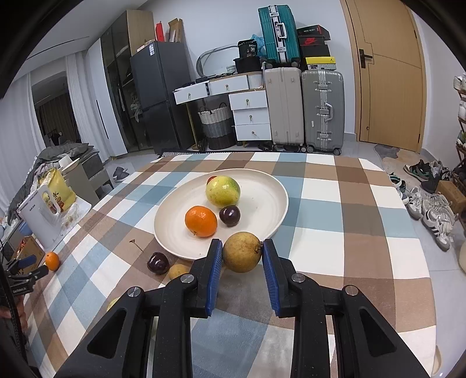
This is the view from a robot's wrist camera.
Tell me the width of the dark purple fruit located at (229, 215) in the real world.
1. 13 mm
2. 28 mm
2.
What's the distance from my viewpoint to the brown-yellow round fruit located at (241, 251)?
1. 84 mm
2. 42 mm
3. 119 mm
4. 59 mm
3.
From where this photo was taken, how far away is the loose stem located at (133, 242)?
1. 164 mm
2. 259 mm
2.
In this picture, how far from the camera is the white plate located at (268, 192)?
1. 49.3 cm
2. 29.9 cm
2.
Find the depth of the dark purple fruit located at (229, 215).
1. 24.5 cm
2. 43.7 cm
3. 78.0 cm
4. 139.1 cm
1.
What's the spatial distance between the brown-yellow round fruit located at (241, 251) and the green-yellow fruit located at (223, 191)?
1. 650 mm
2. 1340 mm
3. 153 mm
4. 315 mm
3.
